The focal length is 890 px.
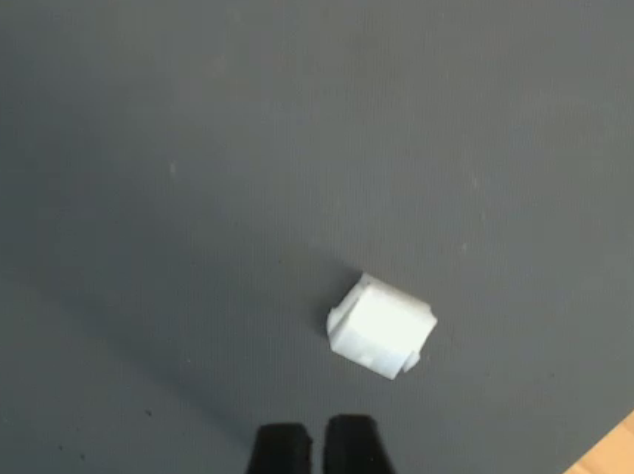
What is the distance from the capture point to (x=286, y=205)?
26.6 centimetres

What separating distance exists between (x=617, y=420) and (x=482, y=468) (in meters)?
0.047

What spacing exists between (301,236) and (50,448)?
10.2 centimetres

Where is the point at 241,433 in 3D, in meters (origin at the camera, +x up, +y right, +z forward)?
(-0.063, -0.024, 0.285)

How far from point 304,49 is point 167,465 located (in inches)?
5.40

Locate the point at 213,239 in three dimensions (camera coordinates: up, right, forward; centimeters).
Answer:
(-0.1, -3.1, 26.5)

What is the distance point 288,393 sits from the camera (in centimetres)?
28.3

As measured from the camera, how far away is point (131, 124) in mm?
250

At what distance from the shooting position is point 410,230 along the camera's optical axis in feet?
0.901

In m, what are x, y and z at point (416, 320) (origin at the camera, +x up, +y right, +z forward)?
(-0.025, 0.030, 0.275)

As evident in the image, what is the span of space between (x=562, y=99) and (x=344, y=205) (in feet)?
0.232

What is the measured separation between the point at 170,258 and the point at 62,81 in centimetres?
5.9

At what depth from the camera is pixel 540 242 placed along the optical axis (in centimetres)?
28.1

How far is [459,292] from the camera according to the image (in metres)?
0.282

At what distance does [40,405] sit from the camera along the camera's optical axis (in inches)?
10.65

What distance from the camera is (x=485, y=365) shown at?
291 mm

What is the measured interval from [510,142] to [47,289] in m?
0.144

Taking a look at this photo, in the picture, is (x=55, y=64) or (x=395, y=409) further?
(x=395, y=409)

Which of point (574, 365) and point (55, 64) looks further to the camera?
point (574, 365)

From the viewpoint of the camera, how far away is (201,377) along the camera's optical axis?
0.910 feet
